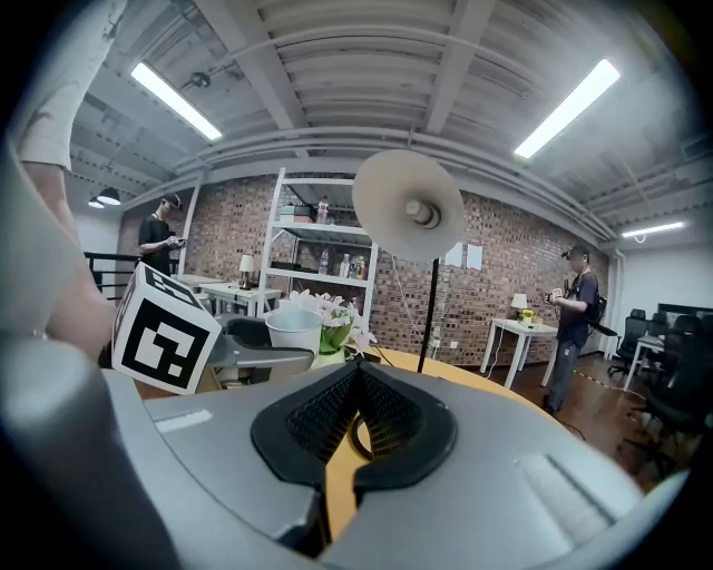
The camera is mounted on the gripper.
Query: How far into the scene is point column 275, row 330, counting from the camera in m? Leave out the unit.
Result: 0.18
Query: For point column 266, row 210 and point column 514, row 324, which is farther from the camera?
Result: point column 266, row 210
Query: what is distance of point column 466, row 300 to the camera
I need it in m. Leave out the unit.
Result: 1.84
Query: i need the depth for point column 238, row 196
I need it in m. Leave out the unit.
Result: 2.04
